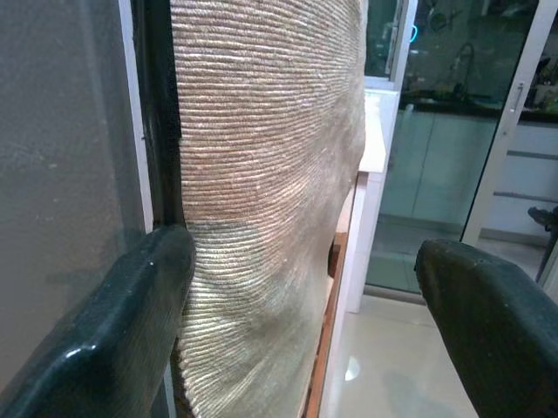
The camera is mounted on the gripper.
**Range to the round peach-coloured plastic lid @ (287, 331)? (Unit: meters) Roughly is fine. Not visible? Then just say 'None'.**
None

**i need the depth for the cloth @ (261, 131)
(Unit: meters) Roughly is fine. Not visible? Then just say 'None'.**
0.11 m.

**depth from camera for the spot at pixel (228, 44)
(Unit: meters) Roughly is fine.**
0.09 m.

